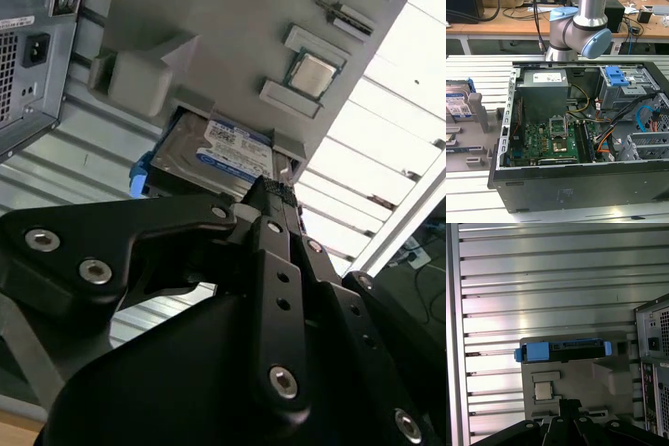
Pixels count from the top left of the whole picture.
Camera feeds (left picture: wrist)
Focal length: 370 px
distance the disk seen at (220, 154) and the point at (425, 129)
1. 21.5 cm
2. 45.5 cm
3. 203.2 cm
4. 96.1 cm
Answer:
1.
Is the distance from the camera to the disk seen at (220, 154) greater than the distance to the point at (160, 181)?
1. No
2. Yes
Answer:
2.
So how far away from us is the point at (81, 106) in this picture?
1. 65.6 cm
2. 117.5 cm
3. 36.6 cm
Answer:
3.
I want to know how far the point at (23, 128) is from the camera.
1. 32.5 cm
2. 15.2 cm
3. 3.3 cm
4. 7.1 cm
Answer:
1.
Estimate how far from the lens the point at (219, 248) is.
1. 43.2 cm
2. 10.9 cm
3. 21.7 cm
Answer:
2.
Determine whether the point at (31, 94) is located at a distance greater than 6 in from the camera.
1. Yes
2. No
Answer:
1.
